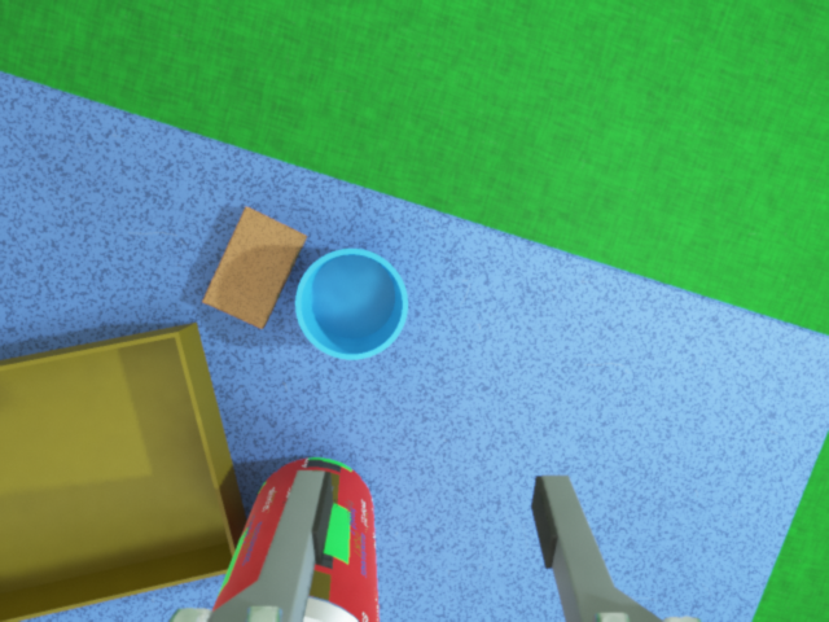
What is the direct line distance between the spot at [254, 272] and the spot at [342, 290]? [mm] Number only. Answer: 45
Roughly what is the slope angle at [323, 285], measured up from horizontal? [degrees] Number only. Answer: 0
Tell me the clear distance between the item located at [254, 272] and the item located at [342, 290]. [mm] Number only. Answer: 10
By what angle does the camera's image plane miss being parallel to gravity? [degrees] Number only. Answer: 80
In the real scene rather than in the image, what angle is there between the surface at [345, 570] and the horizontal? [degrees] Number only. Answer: 90
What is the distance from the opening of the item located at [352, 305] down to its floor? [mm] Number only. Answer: 32
